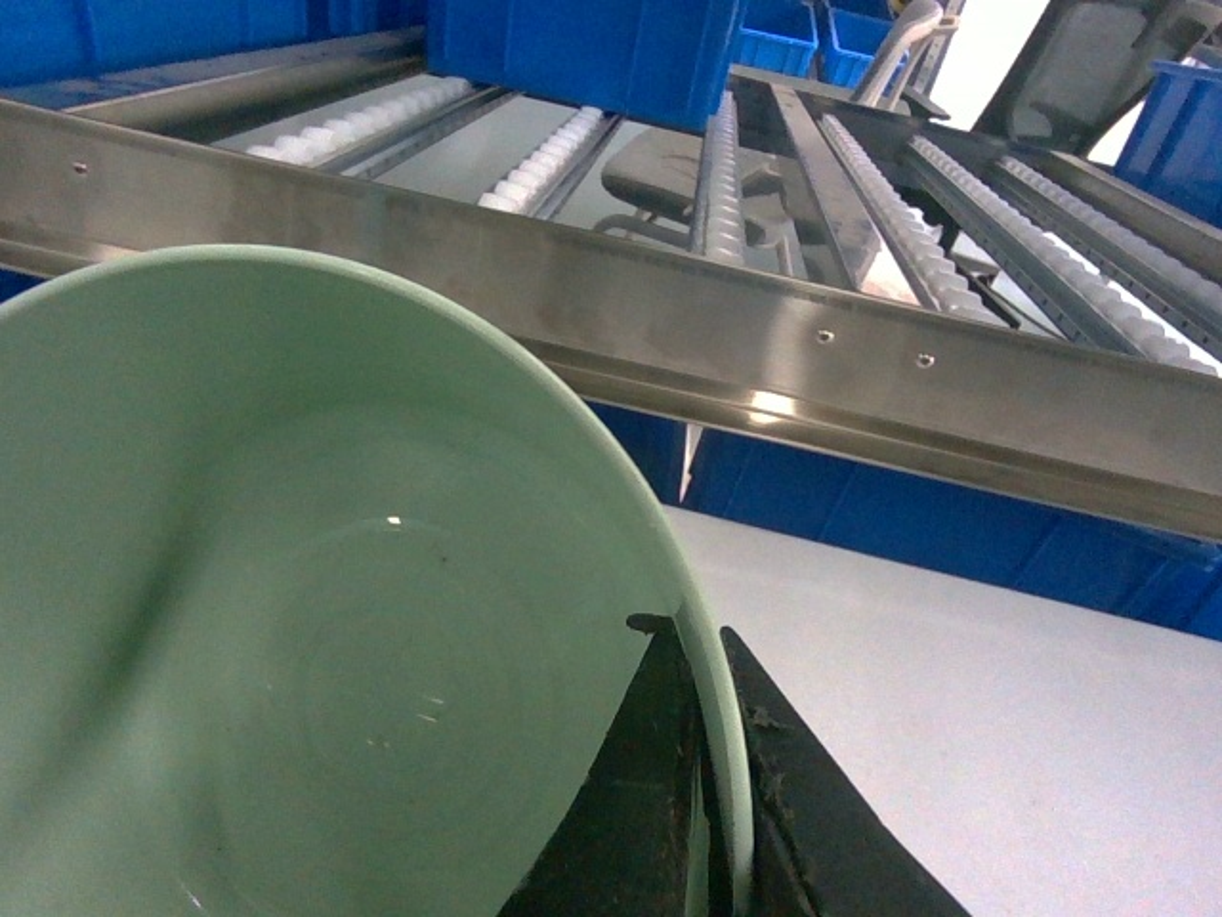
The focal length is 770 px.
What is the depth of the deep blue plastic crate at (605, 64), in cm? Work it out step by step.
Real size ≈ 32.3 cm
Edge pixels: (430, 64), (728, 64)
Size in the image = 728 - 430 = 298 px
Distance from the camera = focal length · real size / size in the image = 770 · 32.3 / 298 = 83.5 cm
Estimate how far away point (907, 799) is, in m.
0.41
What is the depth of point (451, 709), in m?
0.12
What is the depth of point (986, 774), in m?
0.43
